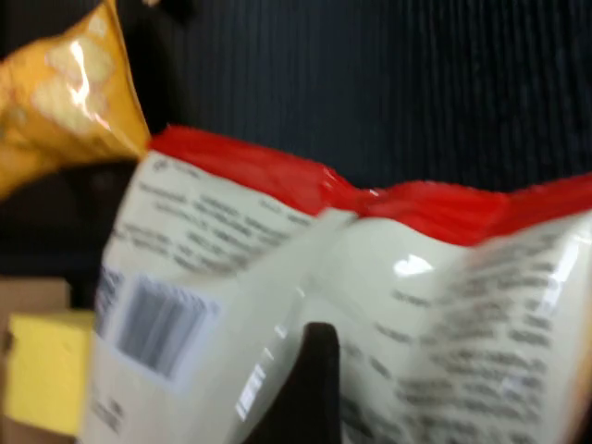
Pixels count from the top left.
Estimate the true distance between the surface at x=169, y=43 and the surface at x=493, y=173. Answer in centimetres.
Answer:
14.4 cm
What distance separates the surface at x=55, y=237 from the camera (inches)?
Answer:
10.2 in
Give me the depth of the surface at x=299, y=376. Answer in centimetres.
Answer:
8.9 cm
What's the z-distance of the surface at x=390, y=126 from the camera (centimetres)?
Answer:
19.0 cm
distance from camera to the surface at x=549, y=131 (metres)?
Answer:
0.169 m
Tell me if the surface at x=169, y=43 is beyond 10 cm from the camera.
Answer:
yes
